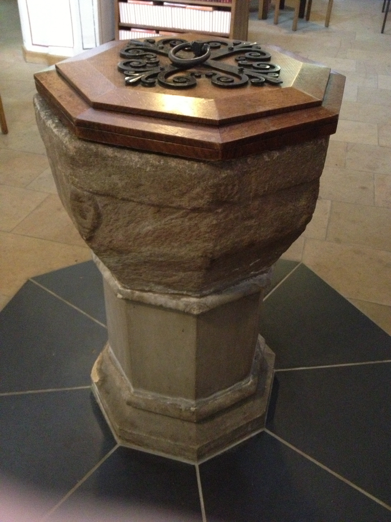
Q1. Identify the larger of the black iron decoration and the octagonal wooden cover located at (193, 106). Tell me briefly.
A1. The octagonal wooden cover, in real size.

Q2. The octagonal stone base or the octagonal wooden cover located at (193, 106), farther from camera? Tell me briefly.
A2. It would be the octagonal stone base.

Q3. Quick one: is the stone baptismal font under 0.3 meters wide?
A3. Nope

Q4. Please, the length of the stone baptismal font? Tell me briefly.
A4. About 1.05 meters, I think.

